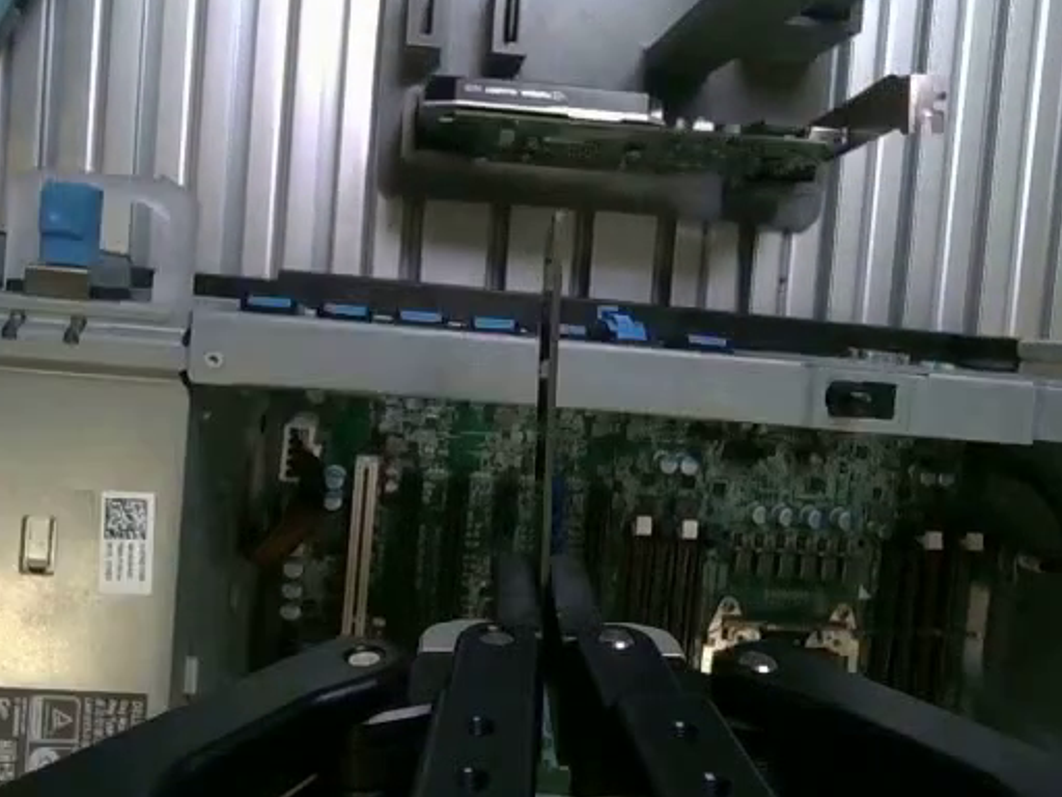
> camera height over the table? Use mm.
372
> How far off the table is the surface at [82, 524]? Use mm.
164
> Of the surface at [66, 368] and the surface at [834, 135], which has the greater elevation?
surface at [66, 368]
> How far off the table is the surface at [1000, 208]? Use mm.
0
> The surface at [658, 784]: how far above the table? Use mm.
301
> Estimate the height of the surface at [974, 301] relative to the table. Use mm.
0
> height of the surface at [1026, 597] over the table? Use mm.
47
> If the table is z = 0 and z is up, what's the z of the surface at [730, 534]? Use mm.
18
